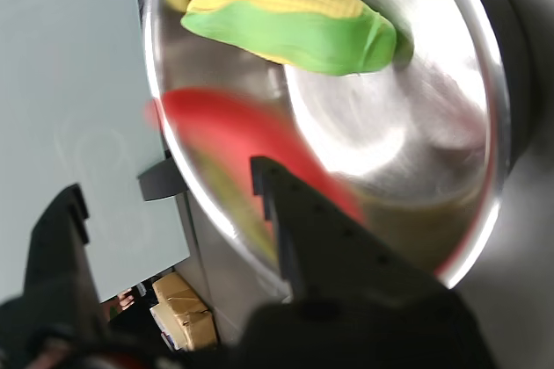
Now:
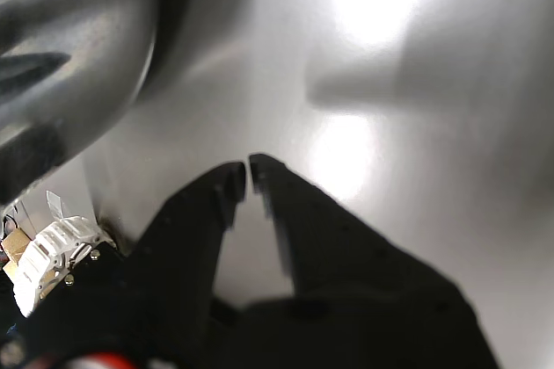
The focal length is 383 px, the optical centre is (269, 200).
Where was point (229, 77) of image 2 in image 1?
[545, 203]
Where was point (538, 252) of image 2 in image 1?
out of view
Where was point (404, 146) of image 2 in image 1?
out of view
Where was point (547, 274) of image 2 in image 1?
out of view
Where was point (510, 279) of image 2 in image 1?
out of view
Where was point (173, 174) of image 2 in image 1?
hidden
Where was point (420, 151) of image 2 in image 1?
out of view
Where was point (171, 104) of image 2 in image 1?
hidden
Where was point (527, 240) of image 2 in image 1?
out of view
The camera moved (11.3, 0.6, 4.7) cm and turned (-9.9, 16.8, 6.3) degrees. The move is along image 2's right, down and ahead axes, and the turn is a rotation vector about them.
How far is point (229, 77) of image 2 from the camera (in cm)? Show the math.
In image 1: (545, 203)
Lens distortion: too large to triangulate
Depth by eye ≈ 14.8 cm
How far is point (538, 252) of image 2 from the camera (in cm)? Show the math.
In image 1: out of view, so can't triangulate
Depth by eye ≈ 11.2 cm
